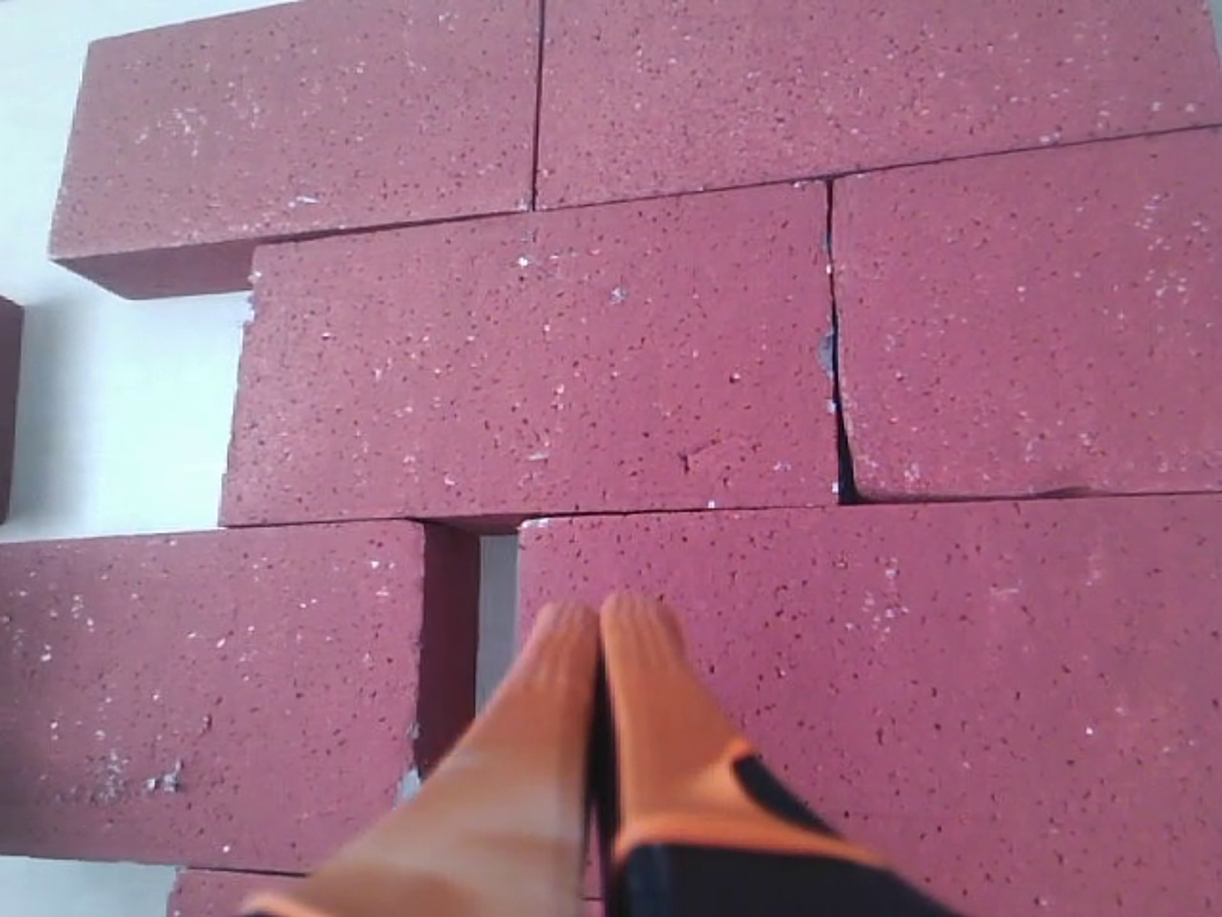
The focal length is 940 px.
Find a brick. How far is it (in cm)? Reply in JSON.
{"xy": [982, 682], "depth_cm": 28.0}
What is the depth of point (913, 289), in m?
0.32
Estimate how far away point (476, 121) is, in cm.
38.6
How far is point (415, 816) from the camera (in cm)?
7.1
